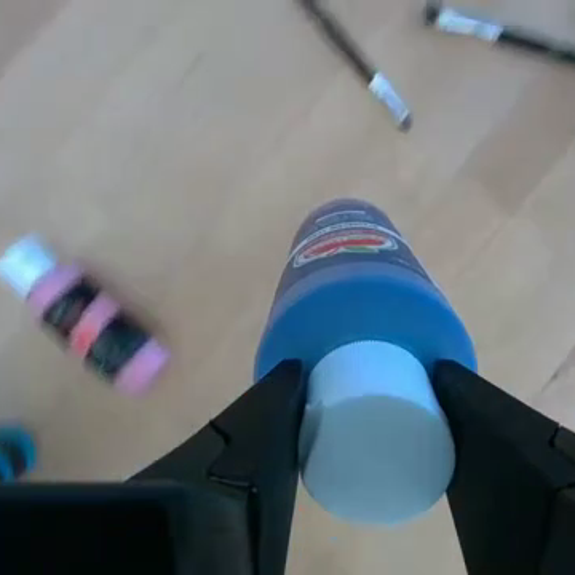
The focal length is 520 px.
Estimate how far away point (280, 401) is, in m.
0.083
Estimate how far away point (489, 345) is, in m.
0.340
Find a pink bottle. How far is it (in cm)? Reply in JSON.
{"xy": [75, 309], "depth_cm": 27.3}
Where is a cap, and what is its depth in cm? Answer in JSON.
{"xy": [377, 441], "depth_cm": 8.7}
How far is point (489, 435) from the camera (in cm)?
7.5
